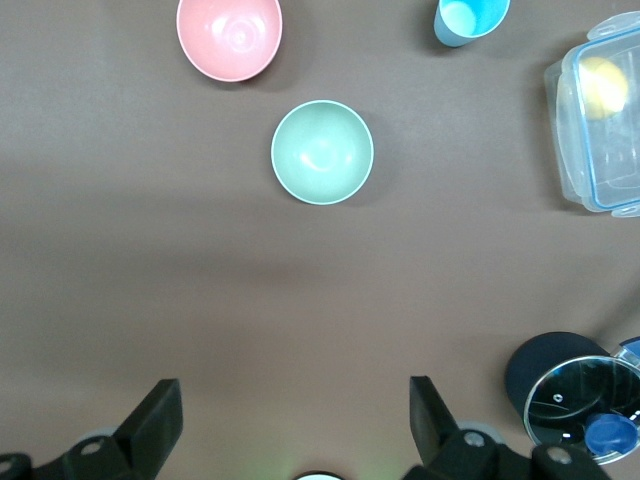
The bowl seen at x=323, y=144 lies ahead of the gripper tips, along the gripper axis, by 16 inches.
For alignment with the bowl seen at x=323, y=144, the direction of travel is right.
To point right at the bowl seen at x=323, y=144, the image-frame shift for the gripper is up.
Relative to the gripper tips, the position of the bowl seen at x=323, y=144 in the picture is higher.
